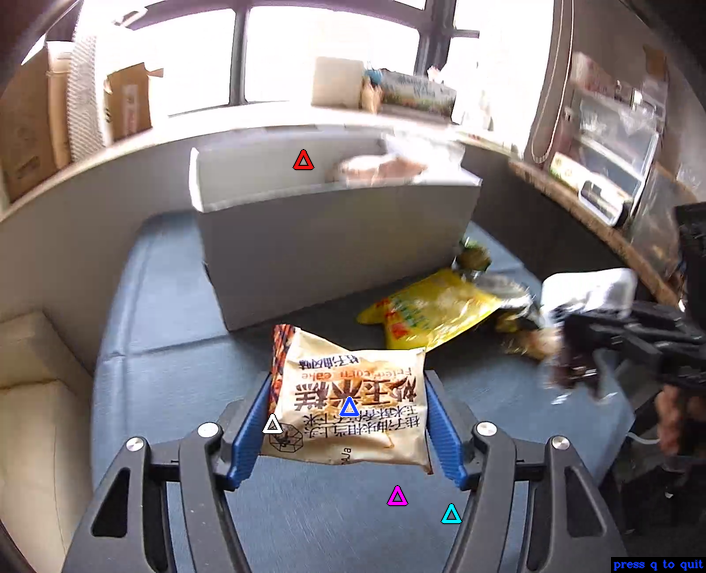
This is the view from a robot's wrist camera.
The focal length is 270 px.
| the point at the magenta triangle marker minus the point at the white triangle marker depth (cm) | 6 |
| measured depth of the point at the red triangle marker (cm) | 35 |
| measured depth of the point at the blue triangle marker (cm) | 9 |
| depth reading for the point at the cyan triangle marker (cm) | 14 |
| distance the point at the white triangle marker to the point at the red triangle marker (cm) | 36 |
